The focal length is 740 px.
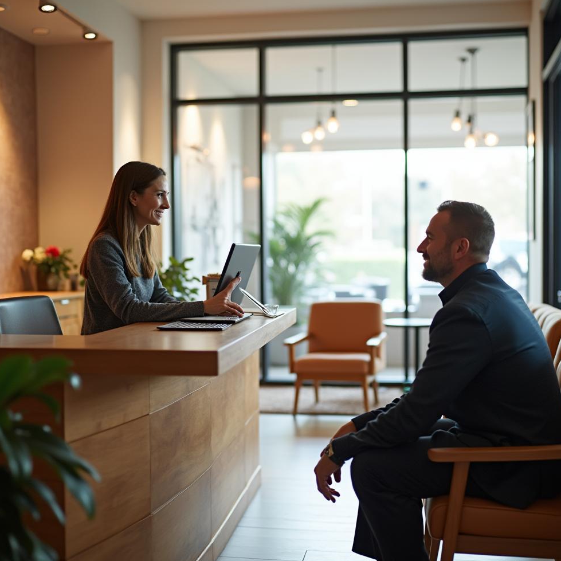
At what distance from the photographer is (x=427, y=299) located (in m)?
6.65

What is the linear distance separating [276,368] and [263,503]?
3.30m

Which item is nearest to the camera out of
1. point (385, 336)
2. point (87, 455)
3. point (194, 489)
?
point (87, 455)

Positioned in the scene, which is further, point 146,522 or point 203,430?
point 203,430

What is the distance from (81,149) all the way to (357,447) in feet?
14.7

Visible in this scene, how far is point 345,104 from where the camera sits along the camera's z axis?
6.71 m

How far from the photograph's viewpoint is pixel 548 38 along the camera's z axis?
5523mm

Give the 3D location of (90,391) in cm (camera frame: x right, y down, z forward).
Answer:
(-52, 31, 204)

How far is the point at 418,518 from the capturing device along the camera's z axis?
2145 millimetres

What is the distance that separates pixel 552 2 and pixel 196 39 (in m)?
3.03

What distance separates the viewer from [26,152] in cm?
582

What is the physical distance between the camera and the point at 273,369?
6.92 meters

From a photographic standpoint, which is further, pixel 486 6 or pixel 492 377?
pixel 486 6

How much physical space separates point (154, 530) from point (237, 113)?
5071 mm

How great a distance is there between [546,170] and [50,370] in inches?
197

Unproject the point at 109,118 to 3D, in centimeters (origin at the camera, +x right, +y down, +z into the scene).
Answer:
(-137, -129, 592)

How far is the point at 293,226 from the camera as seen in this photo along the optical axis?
6.87 m

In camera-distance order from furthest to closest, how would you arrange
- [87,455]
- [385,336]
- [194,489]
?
[385,336]
[194,489]
[87,455]

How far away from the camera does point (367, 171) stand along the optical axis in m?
6.75

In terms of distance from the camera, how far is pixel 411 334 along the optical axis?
674 centimetres

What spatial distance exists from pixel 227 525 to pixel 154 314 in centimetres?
97

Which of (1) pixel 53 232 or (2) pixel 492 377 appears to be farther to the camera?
(1) pixel 53 232

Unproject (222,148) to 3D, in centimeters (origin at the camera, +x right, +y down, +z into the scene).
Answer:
(-55, -123, 692)
